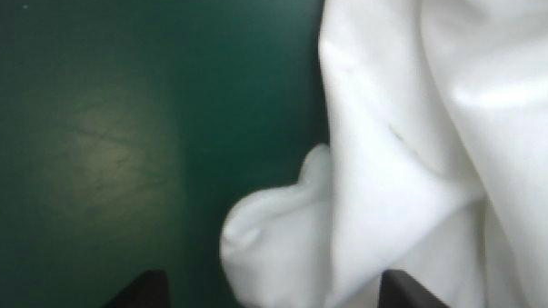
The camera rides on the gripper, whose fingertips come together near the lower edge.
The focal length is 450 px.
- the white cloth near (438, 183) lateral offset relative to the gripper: Right 4.3 cm.
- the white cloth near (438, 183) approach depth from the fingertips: 1.2 cm.
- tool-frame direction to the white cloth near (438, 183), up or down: Up.
